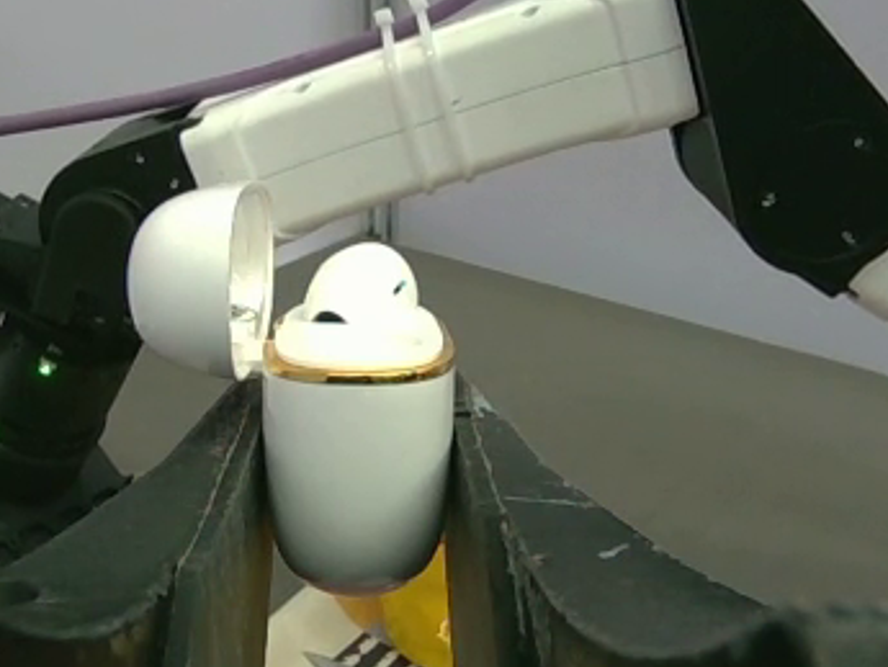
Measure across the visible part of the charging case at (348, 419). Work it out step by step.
True span ≈ 5.6 cm
Edge pixels: (201, 191), (433, 550)
Apparent span = sqrt((433 - 201)^2 + (550 - 191)^2) = 427 px
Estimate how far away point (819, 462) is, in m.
0.653
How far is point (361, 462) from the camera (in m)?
0.112
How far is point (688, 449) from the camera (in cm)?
67.4
